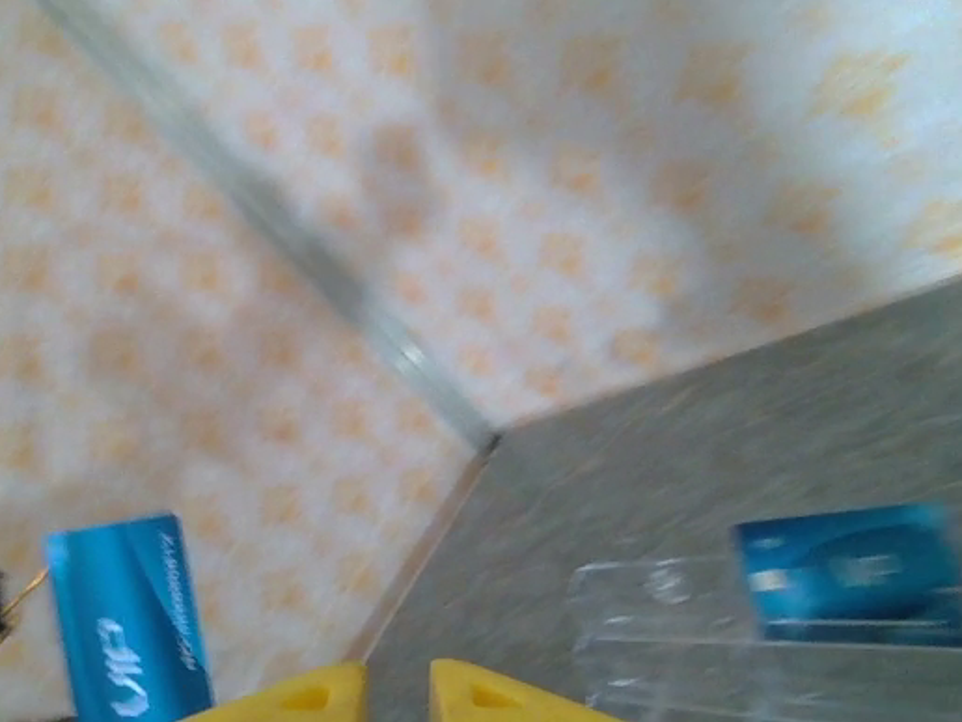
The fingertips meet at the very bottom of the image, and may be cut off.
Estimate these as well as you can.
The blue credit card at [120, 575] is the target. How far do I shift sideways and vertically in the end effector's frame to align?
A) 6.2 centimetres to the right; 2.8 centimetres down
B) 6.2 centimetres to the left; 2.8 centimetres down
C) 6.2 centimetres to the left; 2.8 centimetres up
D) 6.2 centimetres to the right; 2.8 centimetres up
B)
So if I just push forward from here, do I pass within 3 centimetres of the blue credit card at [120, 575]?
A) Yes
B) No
B)
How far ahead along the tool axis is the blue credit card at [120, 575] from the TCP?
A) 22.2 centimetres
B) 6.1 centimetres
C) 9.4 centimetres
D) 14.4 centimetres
B)
